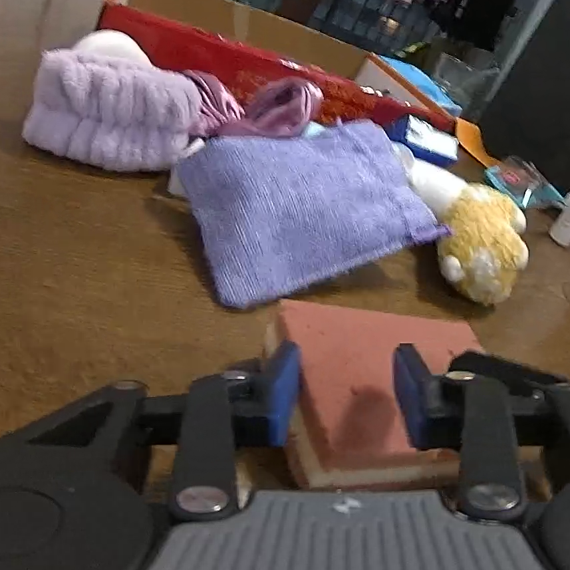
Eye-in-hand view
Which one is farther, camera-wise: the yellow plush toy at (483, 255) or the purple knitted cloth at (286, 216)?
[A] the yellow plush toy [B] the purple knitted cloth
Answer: A
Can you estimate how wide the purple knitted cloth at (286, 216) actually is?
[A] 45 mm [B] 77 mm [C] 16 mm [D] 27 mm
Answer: B
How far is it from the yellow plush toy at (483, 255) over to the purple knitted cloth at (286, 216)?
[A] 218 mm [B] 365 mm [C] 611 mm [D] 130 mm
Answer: D
